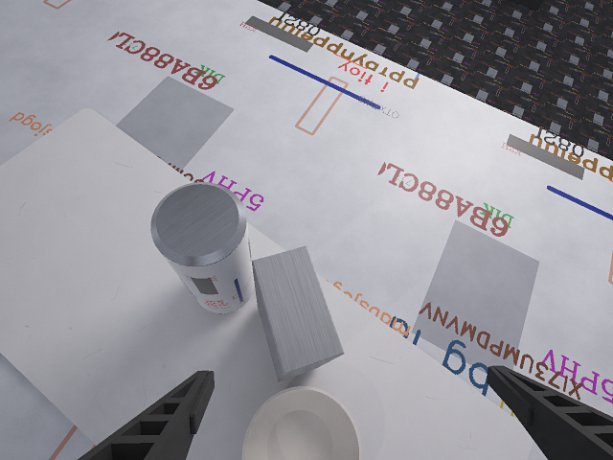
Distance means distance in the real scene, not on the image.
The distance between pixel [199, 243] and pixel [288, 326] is 66 mm.
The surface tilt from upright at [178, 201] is 90 degrees.
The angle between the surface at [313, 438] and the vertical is 90 degrees.
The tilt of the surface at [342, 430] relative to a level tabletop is 53 degrees.
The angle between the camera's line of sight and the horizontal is 65 degrees.
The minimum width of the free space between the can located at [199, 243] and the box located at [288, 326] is 9 mm.
